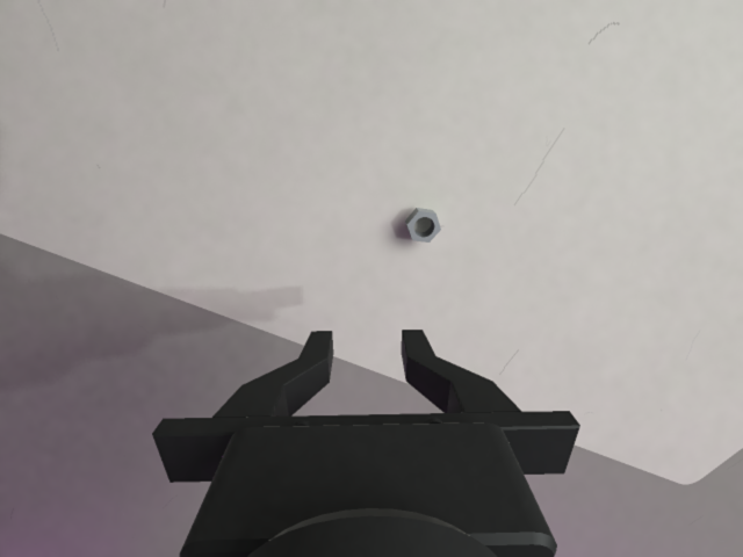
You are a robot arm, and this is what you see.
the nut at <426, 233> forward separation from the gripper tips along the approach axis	5.7 cm
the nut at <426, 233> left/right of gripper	right
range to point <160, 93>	15.0 cm
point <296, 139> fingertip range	10.3 cm
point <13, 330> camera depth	19.8 cm
